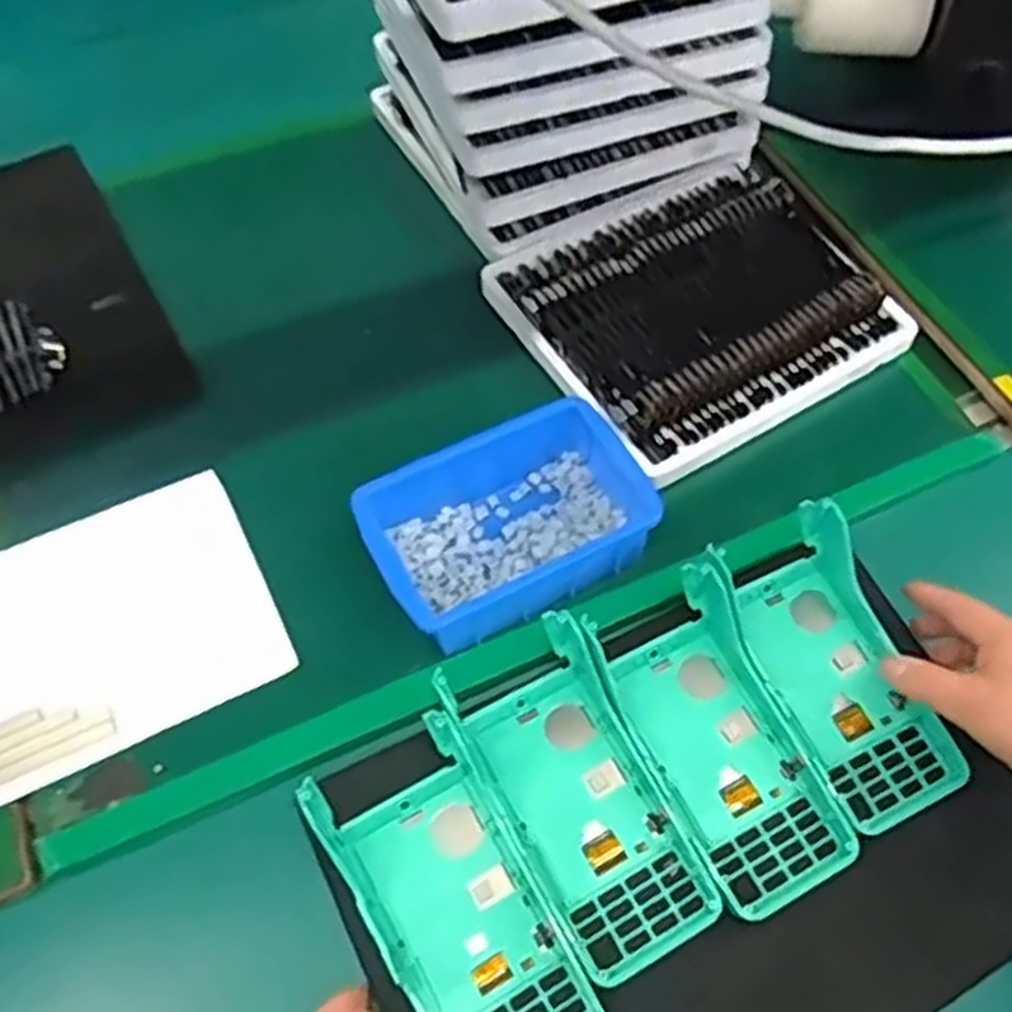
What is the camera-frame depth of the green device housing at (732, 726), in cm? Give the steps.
Opposite edges: (586, 620), (753, 922)
True size across the view ~ 17.8 cm
Size in the image = sqrt((753 - 586)**2 + (922 - 620)**2) = 345 px
Focal length ~ 890 px
Depth = focal length * true size / size in the image = 890 * 17.8 / 345 = 45.9 cm
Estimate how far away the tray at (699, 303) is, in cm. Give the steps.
Opposite edges: (559, 388), (833, 235)
True size across the view ~ 21.4 cm
Size in the image = sqrt((833 - 559)**2 + (388 - 235)**2) = 314 px
Depth = focal length * true size / size in the image = 890 * 21.4 / 314 = 60.7 cm
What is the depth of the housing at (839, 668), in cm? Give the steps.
Opposite edges: (799, 509), (944, 798)
True size across the view ~ 17.7 cm
Size in the image = sqrt((944 - 799)**2 + (798 - 509)**2) = 323 px
Depth = focal length * true size / size in the image = 890 * 17.7 / 323 = 48.8 cm
